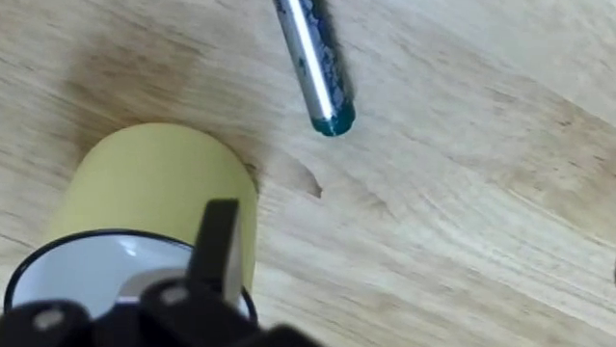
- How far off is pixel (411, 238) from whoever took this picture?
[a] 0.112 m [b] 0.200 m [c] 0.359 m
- c
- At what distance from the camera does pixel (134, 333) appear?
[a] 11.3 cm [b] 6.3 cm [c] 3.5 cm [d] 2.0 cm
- a
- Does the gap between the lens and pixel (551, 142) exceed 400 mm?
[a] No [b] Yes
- a
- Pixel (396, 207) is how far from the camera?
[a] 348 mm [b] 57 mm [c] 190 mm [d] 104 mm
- a
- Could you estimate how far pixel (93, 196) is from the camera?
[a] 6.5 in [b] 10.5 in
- b
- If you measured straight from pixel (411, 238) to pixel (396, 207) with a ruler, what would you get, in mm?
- 22 mm.
